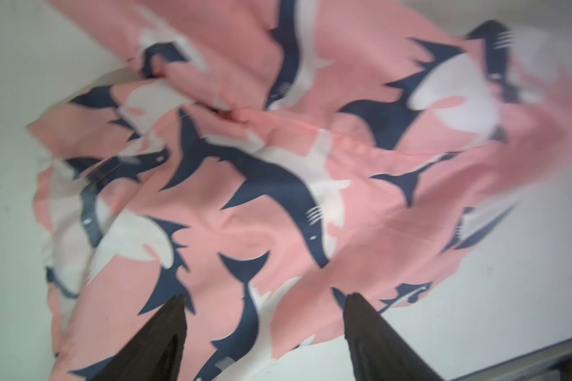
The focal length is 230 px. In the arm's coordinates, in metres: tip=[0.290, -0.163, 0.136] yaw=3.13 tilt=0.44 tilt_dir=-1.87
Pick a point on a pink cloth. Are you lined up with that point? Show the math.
Pink cloth: pixel (342, 185)
Where the gripper would land: (255, 238)
Offset right in the image ≈ 0.068 m
Offset up in the image ≈ 0.040 m
Image right, in the arm's axes = (cos(yaw), sin(yaw)) = (cos(3.13), sin(3.13)) = (-1.000, 0.012)
Image up, in the arm's axes = (-sin(yaw), cos(yaw)) = (-0.012, -1.000)
Move = offset right × image right + offset up × image up = 0.068 × (-1.000, 0.012) + 0.040 × (-0.012, -1.000) = (-0.068, -0.039) m
Goal = tip + move = (0.290, -0.163) + (-0.068, -0.039) = (0.222, -0.202) m
Distance to move = √((-0.068)² + (-0.039)²) = 0.078 m
Lined up (within 0.02 m)? 0.078 ≥ 0.02, so no
